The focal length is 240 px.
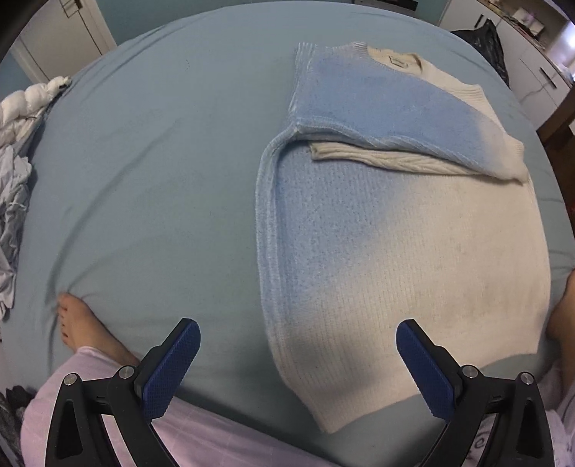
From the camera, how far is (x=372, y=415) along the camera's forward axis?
0.704 ft

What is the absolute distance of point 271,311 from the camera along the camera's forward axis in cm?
25.2

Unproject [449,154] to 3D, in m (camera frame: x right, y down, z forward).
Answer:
(0.252, -0.131, 0.291)

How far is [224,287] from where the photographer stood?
261 mm

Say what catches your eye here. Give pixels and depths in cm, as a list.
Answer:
- sweater [391, 235]: 27.3 cm
- bed [149, 158]: 30.8 cm

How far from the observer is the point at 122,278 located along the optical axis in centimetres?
26.1

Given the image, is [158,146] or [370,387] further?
[158,146]

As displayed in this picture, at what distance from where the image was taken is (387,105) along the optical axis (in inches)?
12.99

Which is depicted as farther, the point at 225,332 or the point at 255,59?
the point at 255,59

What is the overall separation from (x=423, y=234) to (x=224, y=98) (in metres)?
0.369

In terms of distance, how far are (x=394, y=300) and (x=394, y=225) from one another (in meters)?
0.094

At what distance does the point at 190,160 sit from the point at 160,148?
2.70 inches

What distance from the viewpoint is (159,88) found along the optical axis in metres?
0.356

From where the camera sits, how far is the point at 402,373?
0.226 metres

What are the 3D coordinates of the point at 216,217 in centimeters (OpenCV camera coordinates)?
(-8.8, -2.0, 28.2)

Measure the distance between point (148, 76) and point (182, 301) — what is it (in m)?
0.490

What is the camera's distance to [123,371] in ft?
0.200

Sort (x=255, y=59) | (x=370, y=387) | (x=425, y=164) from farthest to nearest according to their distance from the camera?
(x=255, y=59) > (x=425, y=164) > (x=370, y=387)
